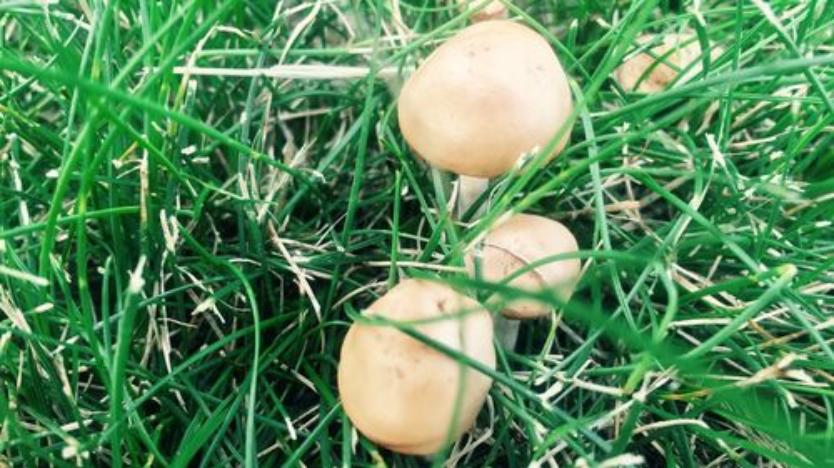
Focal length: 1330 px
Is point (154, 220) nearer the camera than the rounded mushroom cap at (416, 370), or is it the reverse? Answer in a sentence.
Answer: The nearer to the camera, of point (154, 220) and the rounded mushroom cap at (416, 370), is the rounded mushroom cap at (416, 370).
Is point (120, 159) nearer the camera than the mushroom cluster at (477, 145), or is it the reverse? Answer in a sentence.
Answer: The nearer to the camera, of point (120, 159) and the mushroom cluster at (477, 145), is the mushroom cluster at (477, 145).
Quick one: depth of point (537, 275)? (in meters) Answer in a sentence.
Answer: From the lens, point (537, 275) is about 0.25 m away.
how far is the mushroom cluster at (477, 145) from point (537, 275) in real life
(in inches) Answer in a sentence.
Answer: In the real scene, point (537, 275) and the mushroom cluster at (477, 145) are separated by 1 in, point to point.
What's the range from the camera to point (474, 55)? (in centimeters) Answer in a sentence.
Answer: Measured from the camera, point (474, 55) is 24 cm away.
